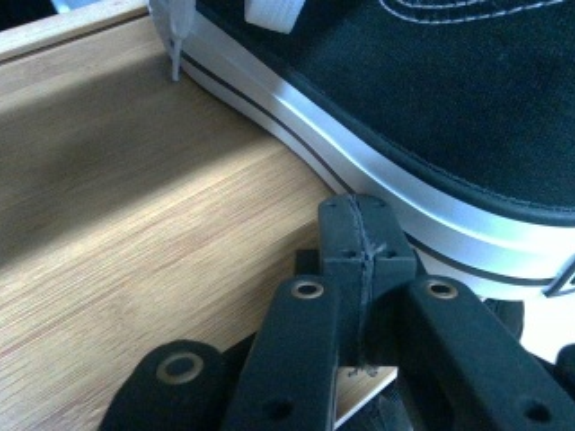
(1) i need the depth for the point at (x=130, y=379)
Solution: 57 mm.
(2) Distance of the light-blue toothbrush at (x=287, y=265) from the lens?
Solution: I can't spot any light-blue toothbrush.
